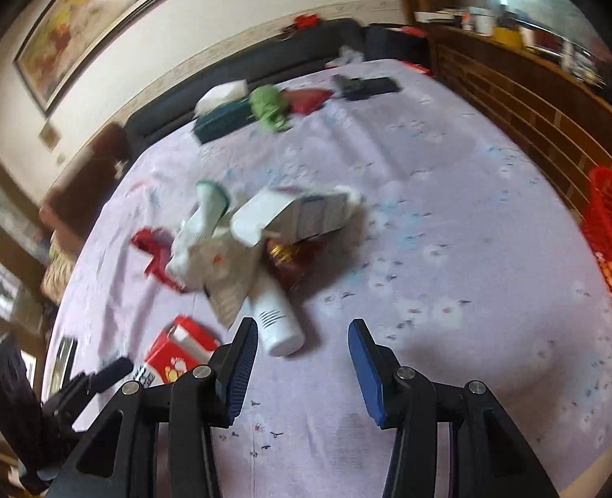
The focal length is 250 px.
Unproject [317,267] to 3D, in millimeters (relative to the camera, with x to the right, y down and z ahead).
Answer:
(10, 16, 222)

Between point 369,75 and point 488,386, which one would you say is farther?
point 369,75

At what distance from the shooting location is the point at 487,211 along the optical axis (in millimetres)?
196

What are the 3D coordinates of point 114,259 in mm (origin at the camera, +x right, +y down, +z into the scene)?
(-346, 14, 354)

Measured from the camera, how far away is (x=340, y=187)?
0.274 m

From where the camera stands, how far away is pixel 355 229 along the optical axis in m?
0.233

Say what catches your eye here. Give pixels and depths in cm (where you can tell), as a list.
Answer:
- red basket (610,239)
- carton (176,353): 18.0 cm
- white bottle (278,320): 17.2 cm

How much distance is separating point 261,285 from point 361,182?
16.0 centimetres

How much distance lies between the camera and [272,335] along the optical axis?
0.544 ft

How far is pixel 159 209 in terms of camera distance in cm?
38.9

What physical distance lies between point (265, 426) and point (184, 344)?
0.098 m

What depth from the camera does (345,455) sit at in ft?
0.406

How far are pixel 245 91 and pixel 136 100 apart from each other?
1750 millimetres

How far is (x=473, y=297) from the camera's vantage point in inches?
6.32

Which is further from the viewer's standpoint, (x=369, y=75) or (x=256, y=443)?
(x=369, y=75)

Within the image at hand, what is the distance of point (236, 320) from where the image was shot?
212 millimetres

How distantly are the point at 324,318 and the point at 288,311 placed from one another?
1.23 inches

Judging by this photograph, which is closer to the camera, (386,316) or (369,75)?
(386,316)
